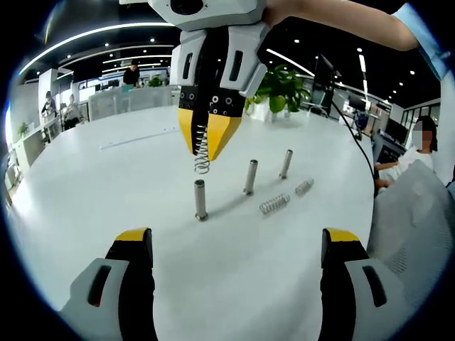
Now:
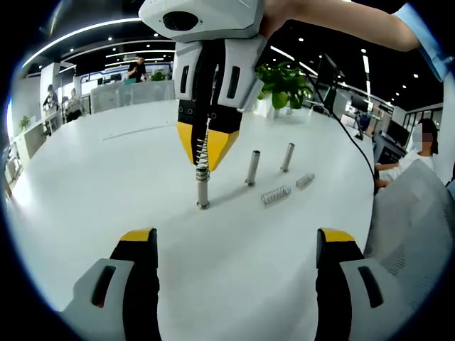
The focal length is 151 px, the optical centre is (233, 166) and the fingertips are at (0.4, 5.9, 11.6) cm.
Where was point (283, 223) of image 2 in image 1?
[282, 232]
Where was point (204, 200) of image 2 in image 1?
[202, 211]
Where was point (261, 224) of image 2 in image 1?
[261, 235]
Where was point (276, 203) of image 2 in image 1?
[275, 212]
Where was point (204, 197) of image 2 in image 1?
[202, 207]
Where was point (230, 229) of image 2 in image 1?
[229, 241]
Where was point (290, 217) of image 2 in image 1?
[289, 226]
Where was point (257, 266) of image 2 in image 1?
[256, 276]
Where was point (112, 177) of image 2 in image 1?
[111, 187]
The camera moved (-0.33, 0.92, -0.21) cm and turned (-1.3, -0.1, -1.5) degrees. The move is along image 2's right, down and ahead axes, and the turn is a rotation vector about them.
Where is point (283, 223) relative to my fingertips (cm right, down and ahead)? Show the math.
Same point in image 1: (282, 232)
Lens distortion: too large to triangulate
Depth by eye ≈ 17.8 cm
Right of the camera ≈ 6.5 cm
Down from the camera ≈ 7.5 cm
Offset = (right, down, depth) - fingertips = (6.5, 7.5, 17.8) - (0.4, 5.9, 11.6) = (6.1, 1.6, 6.2) cm
If I closed now, would that point be between the fingertips? no
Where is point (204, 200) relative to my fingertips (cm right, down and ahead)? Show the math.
Same point in image 1: (202, 211)
Lens distortion: small
Without the rotation = (202, 211) rotated by (1.3, 0.1, 1.5) degrees = (201, 206)
Disparity in y = 206 - 200 = 6 px, too small to triangulate
Depth by eye ≈ 17.8 cm
Right of the camera ≈ -3.5 cm
Down from the camera ≈ 4.2 cm
Offset = (right, down, depth) - fingertips = (-3.5, 4.2, 17.8) - (0.4, 5.9, 11.6) = (-3.9, -1.7, 6.2) cm
If I closed now, would that point be between the fingertips? no
